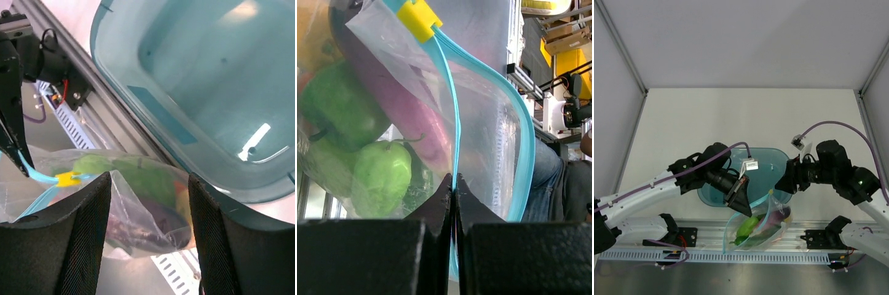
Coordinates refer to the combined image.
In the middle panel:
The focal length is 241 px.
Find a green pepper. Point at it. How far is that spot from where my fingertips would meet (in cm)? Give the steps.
Where the fingertips would meet: at (452, 177), depth ≈ 14.9 cm
Green pepper: at (336, 111), depth ≈ 18.0 cm
Ahead = object depth − fingertip depth = 18.0 − 14.9 = 3.1 cm
Right of the fingertips ≈ -8.8 cm
Down from the fingertips ≈ -4.6 cm
Total distance = √(ahead² + right² + down²) = √(3.1² + (-8.8)² + (-4.6)²) = 10.4 cm
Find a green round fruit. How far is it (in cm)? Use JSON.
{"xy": [380, 176], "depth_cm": 17.8}
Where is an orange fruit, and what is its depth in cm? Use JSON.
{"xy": [300, 31], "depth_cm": 18.2}
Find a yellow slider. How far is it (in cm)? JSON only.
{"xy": [417, 18], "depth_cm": 10.3}
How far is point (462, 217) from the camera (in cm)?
8.2
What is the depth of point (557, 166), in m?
1.013
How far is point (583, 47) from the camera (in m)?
3.826
